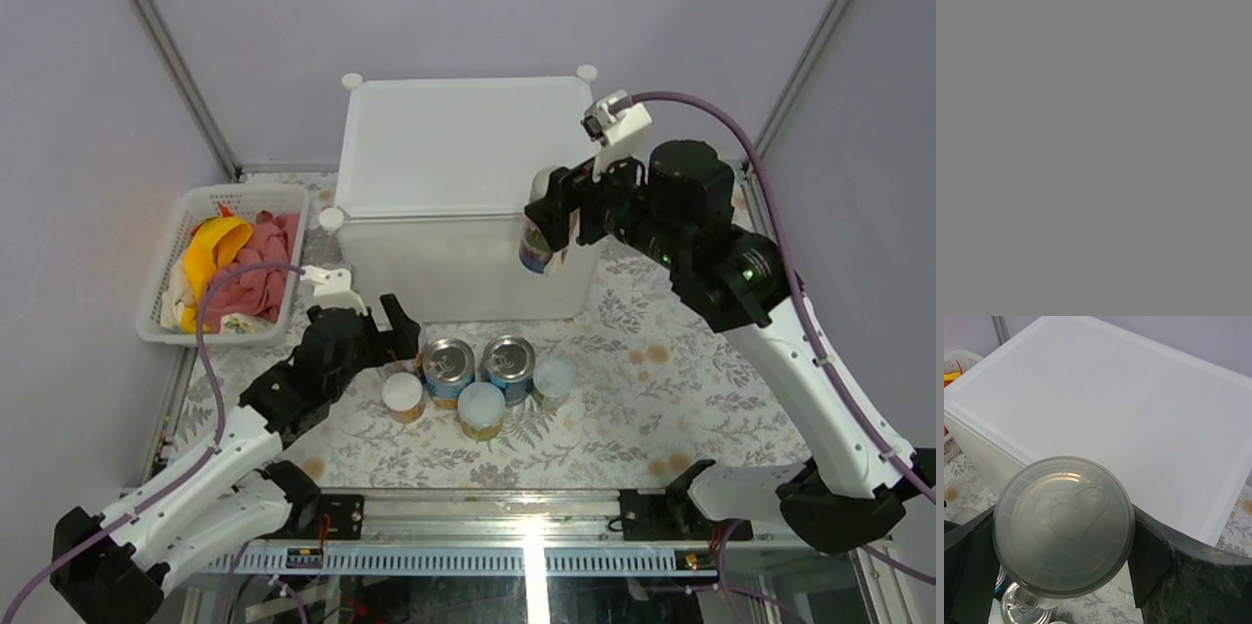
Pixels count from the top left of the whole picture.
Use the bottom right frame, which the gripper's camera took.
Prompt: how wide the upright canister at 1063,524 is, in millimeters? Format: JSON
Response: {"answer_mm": 62}

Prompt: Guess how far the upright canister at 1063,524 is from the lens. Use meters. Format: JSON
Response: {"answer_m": 0.108}

